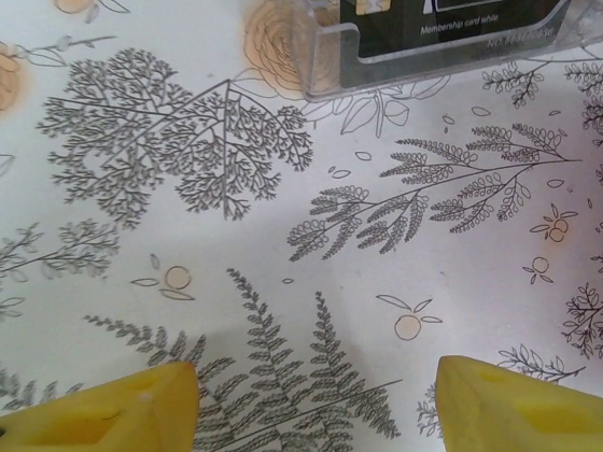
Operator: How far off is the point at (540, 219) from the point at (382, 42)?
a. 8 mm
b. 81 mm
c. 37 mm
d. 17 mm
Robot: b. 81 mm
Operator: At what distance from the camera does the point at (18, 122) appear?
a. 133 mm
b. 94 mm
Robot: a. 133 mm
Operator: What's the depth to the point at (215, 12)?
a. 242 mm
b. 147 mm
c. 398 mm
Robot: b. 147 mm
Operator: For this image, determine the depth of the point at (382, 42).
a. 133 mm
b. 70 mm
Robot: a. 133 mm
